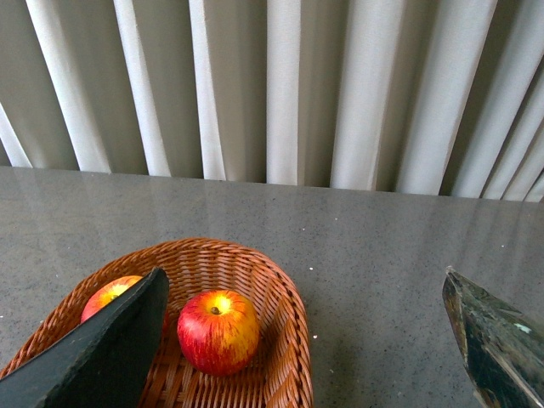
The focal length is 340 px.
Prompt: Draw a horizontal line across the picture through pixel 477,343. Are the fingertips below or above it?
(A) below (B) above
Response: (B) above

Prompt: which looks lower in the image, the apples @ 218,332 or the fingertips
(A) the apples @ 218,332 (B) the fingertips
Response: (A) the apples @ 218,332

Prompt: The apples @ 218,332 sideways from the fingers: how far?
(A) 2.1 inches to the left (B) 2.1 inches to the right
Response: (A) 2.1 inches to the left

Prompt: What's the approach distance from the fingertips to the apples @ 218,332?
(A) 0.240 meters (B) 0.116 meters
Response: (B) 0.116 meters

